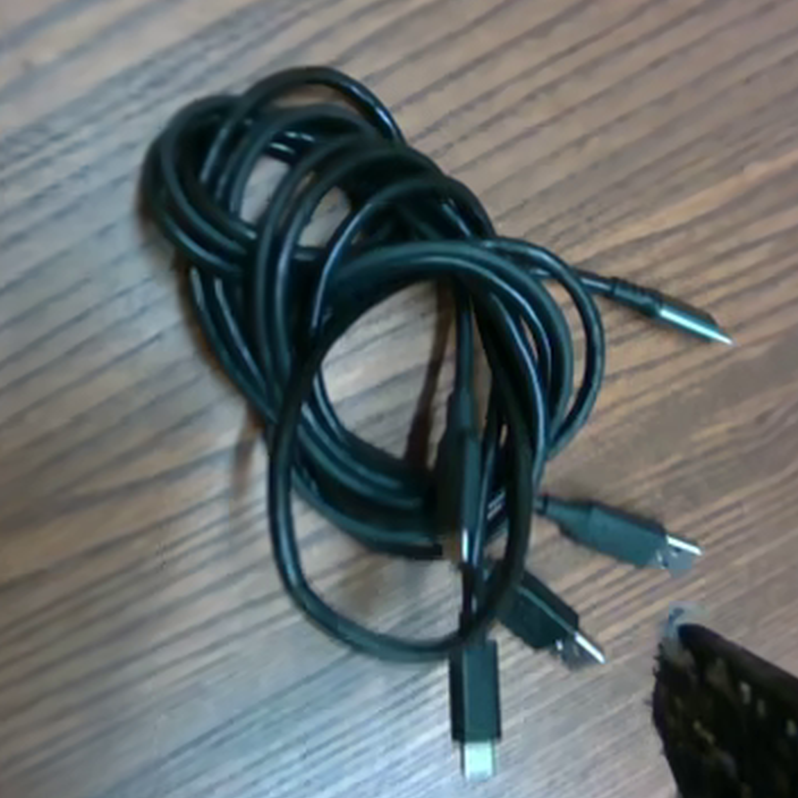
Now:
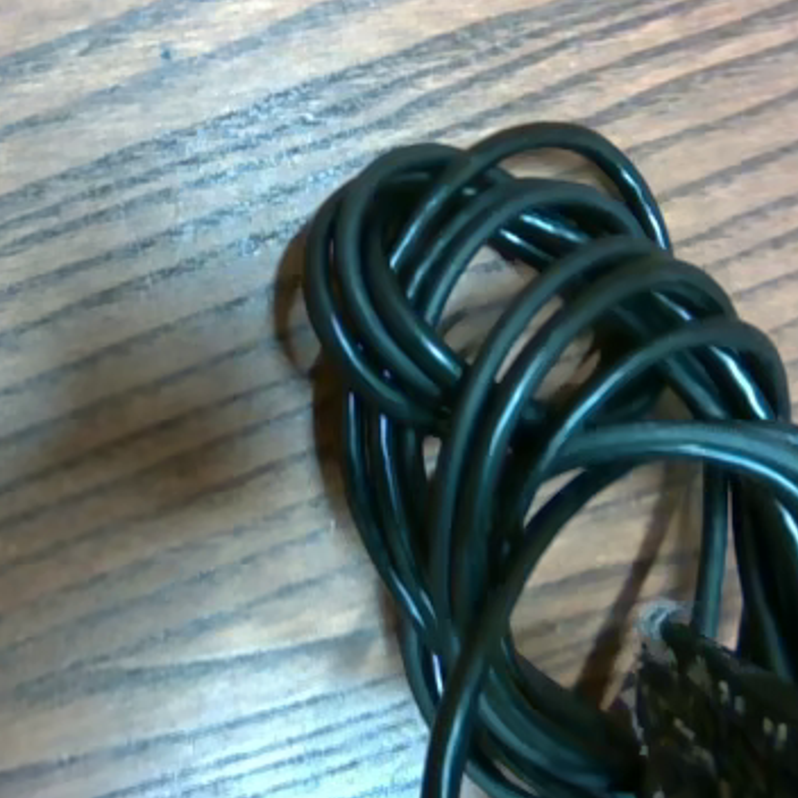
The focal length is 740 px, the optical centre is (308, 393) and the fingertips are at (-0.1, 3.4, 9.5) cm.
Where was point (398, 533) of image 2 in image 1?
[243, 355]
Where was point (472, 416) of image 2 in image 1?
[264, 260]
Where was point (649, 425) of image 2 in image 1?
[384, 248]
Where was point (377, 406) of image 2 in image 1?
[210, 272]
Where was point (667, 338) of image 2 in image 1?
[384, 190]
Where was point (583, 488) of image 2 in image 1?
[361, 303]
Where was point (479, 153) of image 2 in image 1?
[250, 95]
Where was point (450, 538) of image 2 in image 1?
[267, 339]
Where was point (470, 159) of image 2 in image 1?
[244, 100]
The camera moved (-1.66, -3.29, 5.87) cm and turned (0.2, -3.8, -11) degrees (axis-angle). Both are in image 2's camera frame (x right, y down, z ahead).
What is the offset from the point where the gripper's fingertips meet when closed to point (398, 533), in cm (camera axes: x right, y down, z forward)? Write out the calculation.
In image 1: (243, 355)
Lens distortion: small
Without the rotation = (243, 355) rotated by (-0.2, 3.8, 11) degrees = (300, 351)
Shift in y = 351 − 533 = -182 px
Pixels from centre = 351 − 393 = -42 px
Depth = (focal length × move down − pixels from centre × move ahead) ÷ shift = (740 × (-3.29) − (-42) × 5.87) ÷ (-182) = (-2434.6 − (-246.54)) ÷ (-182) = -2188.06 ÷ (-182) = 12.0 cm
Right of the camera = (x − centre x) × depth ÷ focal length = (398 − 308) × 12.0 ÷ 740 = 1.5 cm
Down from the camera = (y − centre y) × depth ÷ focal length = (533 − 393) × 12.0 ÷ 740 = 2.3 cm
Offset = (right, down, depth) − fingertips = (1.5, 2.3, 12.0) − (-0.1, 3.4, 9.5) = (1.6, -1.1, 2.5) cm
Would the fingertips close on that exact spot? no
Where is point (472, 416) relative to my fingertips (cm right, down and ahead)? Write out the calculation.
In image 1: (264, 260)
Lens distortion: small
Without the rotation = (264, 260) rotated by (-0.2, 3.8, 11) degrees = (339, 261)
Shift in y = 261 − 416 = -155 px
Pixels from centre = 261 − 393 = -132 px
Depth = (focal length × move down − pixels from centre × move ahead) ÷ shift = (740 × (-3.29) − (-132) × 5.87) ÷ (-155) = (-2434.6 − (-774.84)) ÷ (-155) = -1659.76 ÷ (-155) = 10.7 cm
Right of the camera = (x − centre x) × depth ÷ focal length = (472 − 308) × 10.7 ÷ 740 = 2.4 cm
Down from the camera = (y − centre y) × depth ÷ focal length = (416 − 393) × 10.7 ÷ 740 = 0.3 cm
Offset = (right, down, depth) − fingertips = (2.4, 0.3, 10.7) − (-0.1, 3.4, 9.5) = (2.5, -3.1, 1.2) cm
Would the fingertips close on that exact spot? no
